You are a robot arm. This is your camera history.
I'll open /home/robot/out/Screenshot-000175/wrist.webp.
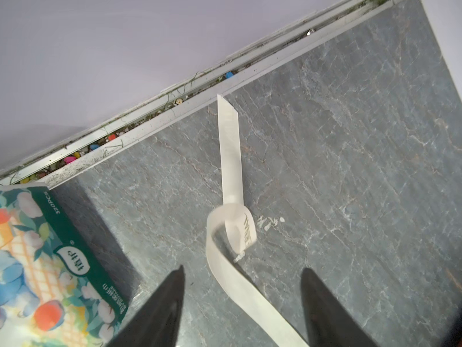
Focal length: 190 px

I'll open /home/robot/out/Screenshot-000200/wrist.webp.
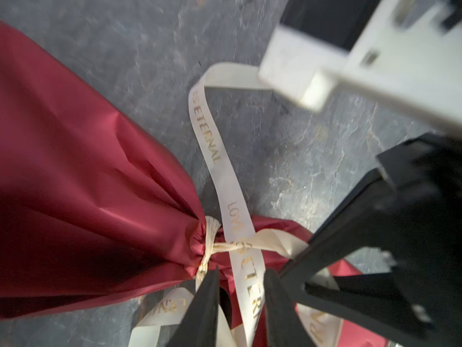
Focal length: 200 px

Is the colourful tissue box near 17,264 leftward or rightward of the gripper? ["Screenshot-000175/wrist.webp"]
Left

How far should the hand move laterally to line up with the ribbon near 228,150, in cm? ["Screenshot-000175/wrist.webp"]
Left 0.8 cm

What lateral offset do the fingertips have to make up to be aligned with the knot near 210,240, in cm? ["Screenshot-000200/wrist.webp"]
Left 2.1 cm

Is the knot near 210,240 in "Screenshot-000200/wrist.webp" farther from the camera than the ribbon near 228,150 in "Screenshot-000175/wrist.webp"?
No

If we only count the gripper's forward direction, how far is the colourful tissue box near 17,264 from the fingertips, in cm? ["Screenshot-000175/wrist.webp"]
Around 3.4 cm

